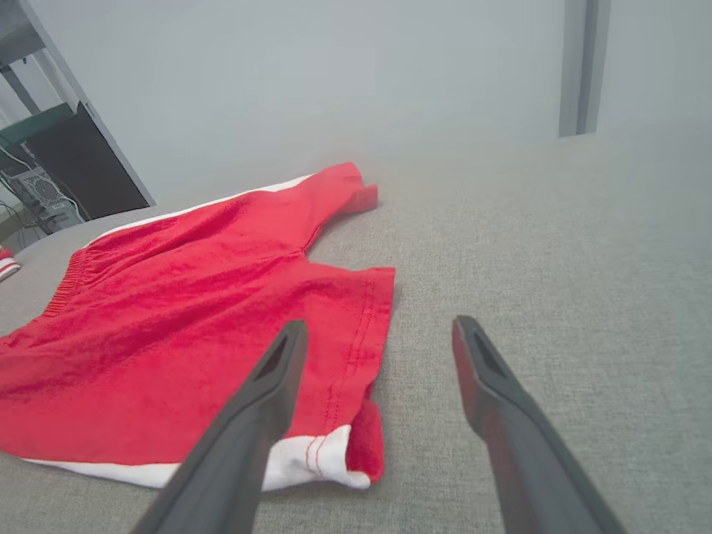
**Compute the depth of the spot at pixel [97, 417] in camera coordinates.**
221 mm

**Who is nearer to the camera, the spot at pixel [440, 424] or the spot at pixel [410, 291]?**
the spot at pixel [440, 424]

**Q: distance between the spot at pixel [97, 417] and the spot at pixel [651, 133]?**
525 mm

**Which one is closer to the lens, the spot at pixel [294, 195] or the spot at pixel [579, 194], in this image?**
the spot at pixel [579, 194]

